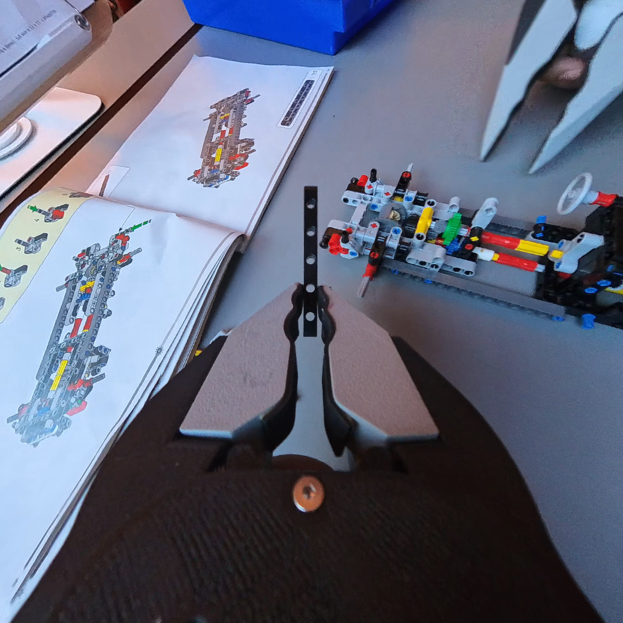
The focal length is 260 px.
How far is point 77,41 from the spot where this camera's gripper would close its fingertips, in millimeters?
363

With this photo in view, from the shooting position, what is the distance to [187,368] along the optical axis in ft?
0.27

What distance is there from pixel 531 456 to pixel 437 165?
0.761ft

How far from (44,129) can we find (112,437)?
39.9 centimetres

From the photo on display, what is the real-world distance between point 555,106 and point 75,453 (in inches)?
19.05

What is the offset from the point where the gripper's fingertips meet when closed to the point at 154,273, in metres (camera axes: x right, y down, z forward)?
(-0.124, -0.015, 0.054)

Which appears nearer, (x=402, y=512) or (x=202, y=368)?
(x=402, y=512)

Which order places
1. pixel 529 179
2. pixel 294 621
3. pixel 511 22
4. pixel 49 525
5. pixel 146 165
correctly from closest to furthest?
pixel 294 621
pixel 49 525
pixel 529 179
pixel 146 165
pixel 511 22

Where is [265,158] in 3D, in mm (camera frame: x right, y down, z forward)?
(-46, -152, 260)

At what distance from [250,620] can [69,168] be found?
1.372ft

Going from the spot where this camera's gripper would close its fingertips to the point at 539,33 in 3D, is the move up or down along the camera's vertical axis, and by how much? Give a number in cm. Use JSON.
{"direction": "up", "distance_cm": 18.7}

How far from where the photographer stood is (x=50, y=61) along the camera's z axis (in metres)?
0.25

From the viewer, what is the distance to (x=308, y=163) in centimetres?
25.8

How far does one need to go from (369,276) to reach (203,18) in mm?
497

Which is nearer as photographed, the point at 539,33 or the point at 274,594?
the point at 274,594

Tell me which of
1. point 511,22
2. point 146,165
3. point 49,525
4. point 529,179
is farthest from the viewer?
point 511,22

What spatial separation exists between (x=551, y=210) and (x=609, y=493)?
192 millimetres

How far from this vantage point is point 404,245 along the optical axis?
185mm

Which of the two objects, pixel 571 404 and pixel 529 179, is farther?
pixel 529 179

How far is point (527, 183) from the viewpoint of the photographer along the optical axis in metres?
0.22

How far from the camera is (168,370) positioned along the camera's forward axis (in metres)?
0.17

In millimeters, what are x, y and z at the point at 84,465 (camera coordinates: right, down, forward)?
(-136, 92, 156)

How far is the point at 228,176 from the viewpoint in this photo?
0.836ft

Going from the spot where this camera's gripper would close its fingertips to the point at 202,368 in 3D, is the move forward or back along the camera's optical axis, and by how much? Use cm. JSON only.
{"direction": "back", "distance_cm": 7.0}

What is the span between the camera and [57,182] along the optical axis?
0.932ft

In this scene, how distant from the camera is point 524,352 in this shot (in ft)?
0.55

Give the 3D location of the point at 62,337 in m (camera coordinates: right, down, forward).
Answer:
(-0.185, 0.019, 0.195)
